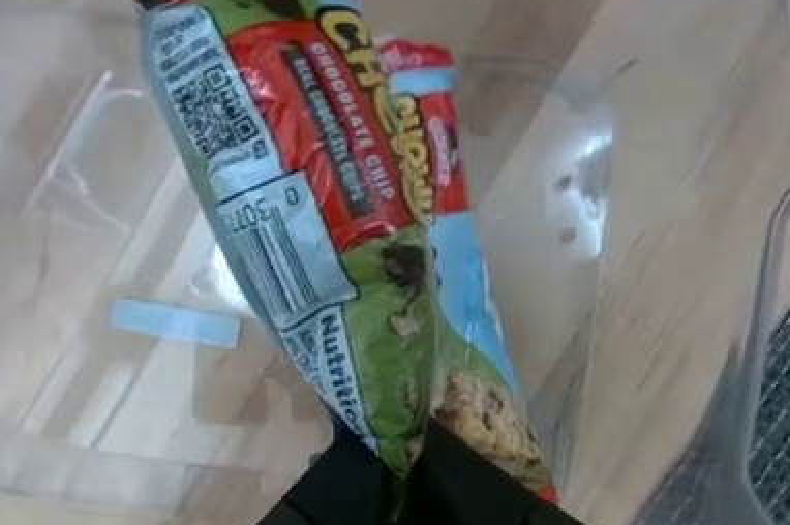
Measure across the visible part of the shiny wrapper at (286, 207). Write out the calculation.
Physical span ≈ 2.7 cm
Edges: (212, 228), (409, 173)
Span in pixels = √((409 - 212)² + (228 - 173)²) = 205 px
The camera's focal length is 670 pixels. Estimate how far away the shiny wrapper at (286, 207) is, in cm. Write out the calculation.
Distance from the camera = focal length · physical span / span in pixels = 670 · 2.7 / 205 = 8.8 cm
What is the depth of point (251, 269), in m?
0.089
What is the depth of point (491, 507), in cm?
7.3
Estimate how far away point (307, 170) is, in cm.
8.3
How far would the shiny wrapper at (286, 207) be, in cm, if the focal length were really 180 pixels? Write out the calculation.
Distance from the camera = focal length · physical span / span in pixels = 180 · 2.7 / 205 = 2.4 cm
